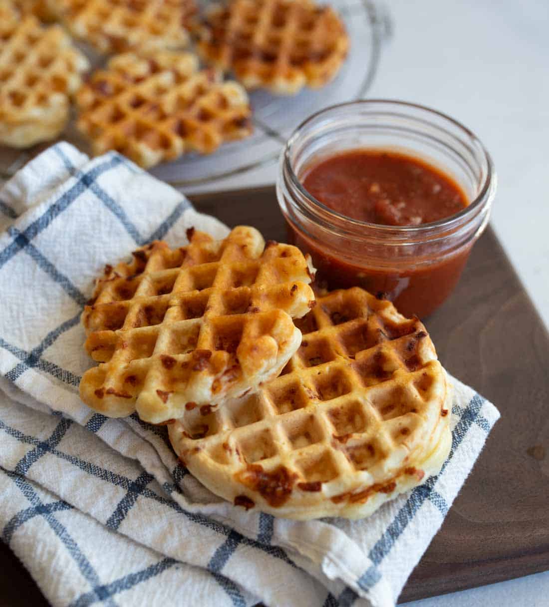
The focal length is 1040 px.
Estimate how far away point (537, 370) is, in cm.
37.1
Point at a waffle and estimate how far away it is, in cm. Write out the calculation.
Location: (331, 418)
Edges: (207, 486), (435, 360)
Size in pixels = √((435 - 207)² + (486 - 360)²) = 260 px
True size ≈ 7.9 cm
Depth = focal length × true size / size in pixels = 1040 × 7.9 / 260 = 31.6 cm
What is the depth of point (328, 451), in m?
0.308
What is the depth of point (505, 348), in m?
0.378
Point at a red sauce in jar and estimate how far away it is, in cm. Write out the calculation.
Location: (390, 206)
Edges: (339, 155), (437, 306)
Size in pixels = √((437 - 339)² + (306 - 155)²) = 180 px
True size ≈ 6.6 cm
Depth = focal length × true size / size in pixels = 1040 × 6.6 / 180 = 38.1 cm
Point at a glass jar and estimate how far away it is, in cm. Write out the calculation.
Location: (377, 245)
Edges: (318, 112), (451, 291)
Size in pixels = √((451 - 318)² + (291 - 112)²) = 223 px
True size ≈ 7.9 cm
Depth = focal length × true size / size in pixels = 1040 × 7.9 / 223 = 36.8 cm
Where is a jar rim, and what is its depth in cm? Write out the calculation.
Location: (384, 227)
Edges: (282, 154), (489, 189)
Size in pixels = √((489 - 282)² + (189 - 154)²) = 210 px
True size ≈ 7.2 cm
Depth = focal length × true size / size in pixels = 1040 × 7.2 / 210 = 35.7 cm
